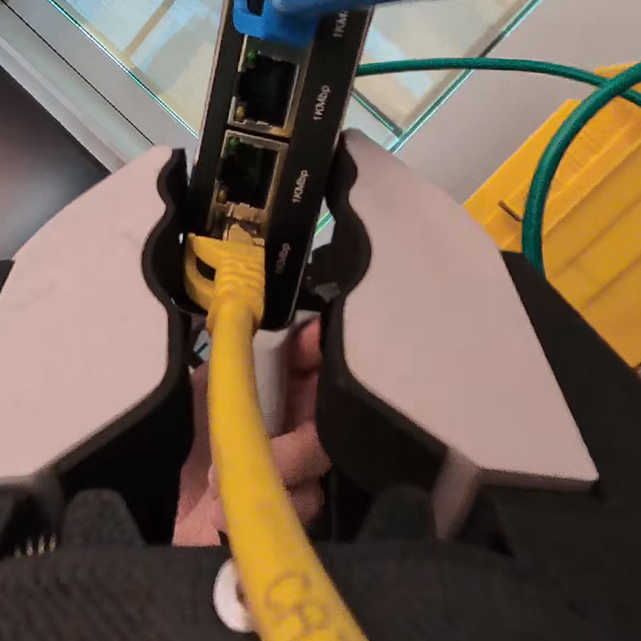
Report the point-to-point distance between the spot at (411, 593) and the spot at (590, 151).
A. 802mm B. 560mm C. 1147mm
B
Under 300mm from the camera, the spot at (590, 151)?
A. No B. Yes
A
Is the distance from the camera to the spot at (52, 154) smaller than the distance from the camera to the spot at (156, 639)?
A. No B. Yes
A
Guess how far the spot at (411, 593) is from the lens.
A. 35mm B. 98mm C. 21mm D. 58mm
D
The spot at (156, 639) and the spot at (52, 154): distance?
A. 1688mm B. 3134mm
A
